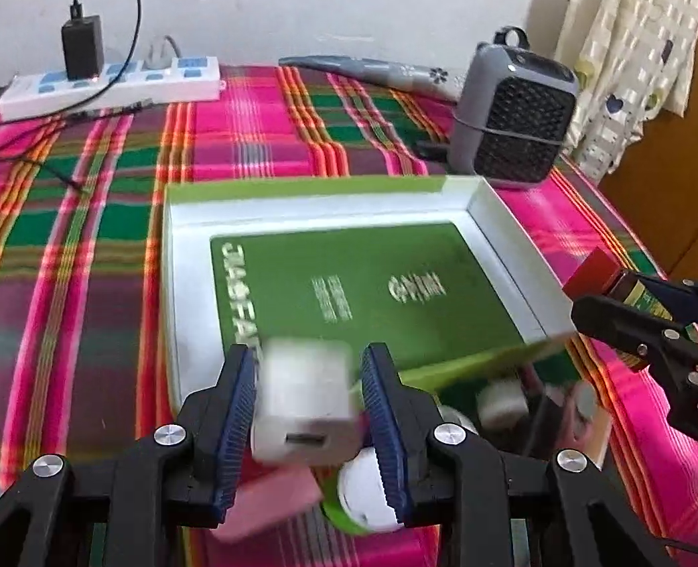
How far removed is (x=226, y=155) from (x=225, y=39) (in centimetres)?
33.8

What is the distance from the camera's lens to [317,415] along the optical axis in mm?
103

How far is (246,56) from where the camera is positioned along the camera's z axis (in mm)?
551

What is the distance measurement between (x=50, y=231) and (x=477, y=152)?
344 millimetres

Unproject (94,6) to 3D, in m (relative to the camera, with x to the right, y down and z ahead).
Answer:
(-0.347, -0.383, 0.395)

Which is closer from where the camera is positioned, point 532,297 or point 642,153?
point 532,297

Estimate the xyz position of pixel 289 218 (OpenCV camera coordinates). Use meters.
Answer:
(-0.041, -0.045, 0.281)

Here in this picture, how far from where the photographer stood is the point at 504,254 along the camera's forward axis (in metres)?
0.301

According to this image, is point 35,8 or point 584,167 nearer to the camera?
point 35,8

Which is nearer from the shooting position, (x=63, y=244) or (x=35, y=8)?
(x=63, y=244)

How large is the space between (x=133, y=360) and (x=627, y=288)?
0.239m

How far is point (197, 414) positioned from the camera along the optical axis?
0.283 ft

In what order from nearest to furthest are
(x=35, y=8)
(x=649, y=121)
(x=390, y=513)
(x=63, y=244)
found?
(x=390, y=513) < (x=63, y=244) < (x=35, y=8) < (x=649, y=121)

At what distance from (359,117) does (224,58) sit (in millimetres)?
284

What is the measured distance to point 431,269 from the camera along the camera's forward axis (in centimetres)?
28.2

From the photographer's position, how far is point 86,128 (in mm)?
318

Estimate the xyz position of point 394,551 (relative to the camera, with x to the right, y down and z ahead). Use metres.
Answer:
(0.024, 0.125, 0.162)

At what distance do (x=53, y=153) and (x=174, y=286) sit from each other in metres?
0.204

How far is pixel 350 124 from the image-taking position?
1.316 feet

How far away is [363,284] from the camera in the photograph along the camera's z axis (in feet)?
0.853

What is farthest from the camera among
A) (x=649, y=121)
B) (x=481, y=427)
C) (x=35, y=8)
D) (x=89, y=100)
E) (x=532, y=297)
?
(x=649, y=121)

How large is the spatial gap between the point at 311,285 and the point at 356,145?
177 mm

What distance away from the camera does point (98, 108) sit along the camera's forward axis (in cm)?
33.9
